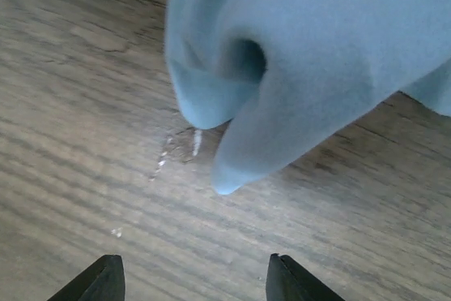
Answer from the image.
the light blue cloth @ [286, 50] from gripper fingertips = 7 centimetres
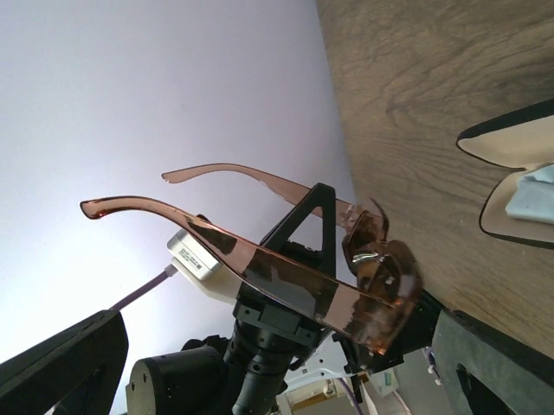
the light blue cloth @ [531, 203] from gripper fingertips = 25 centimetres
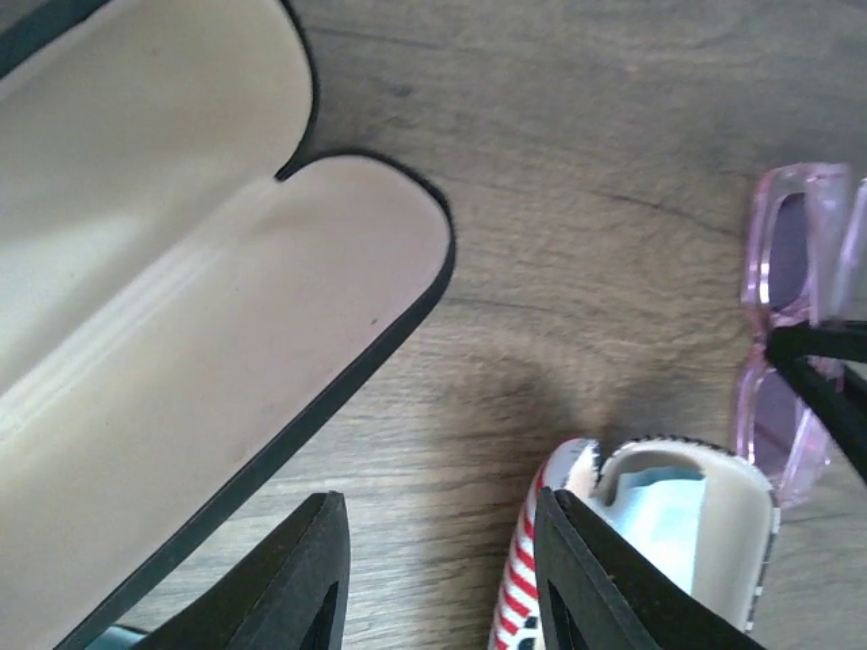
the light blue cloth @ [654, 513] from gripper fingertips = 13 centimetres
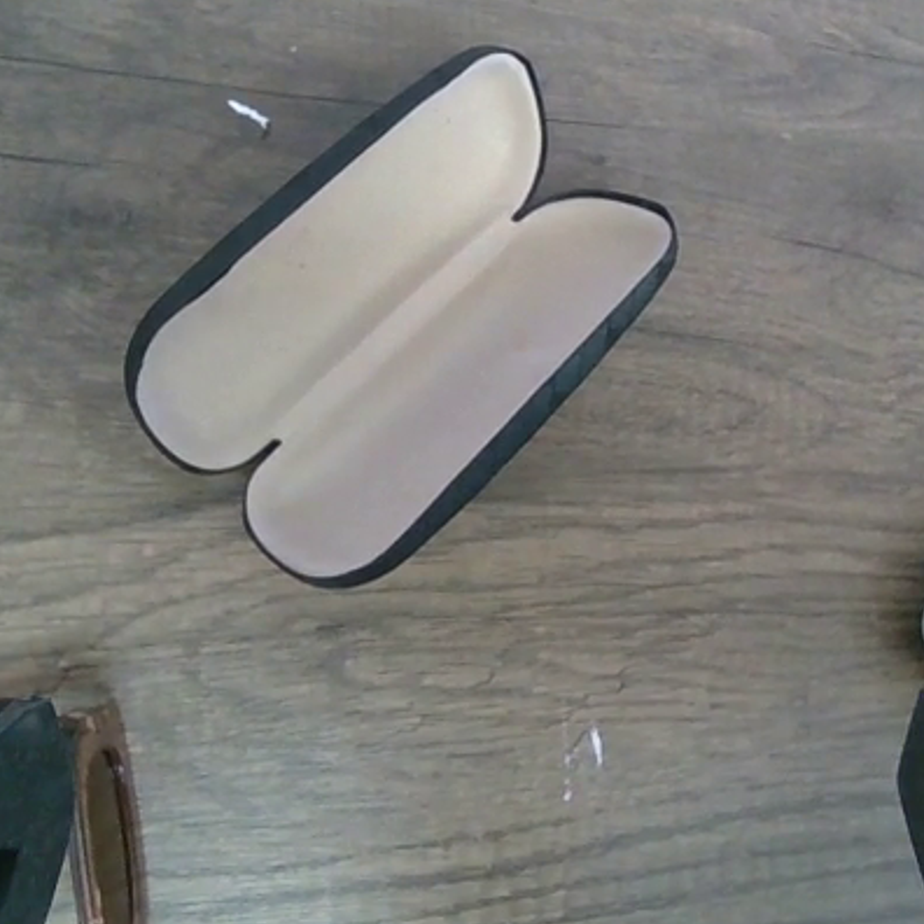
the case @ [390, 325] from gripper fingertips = 21 centimetres
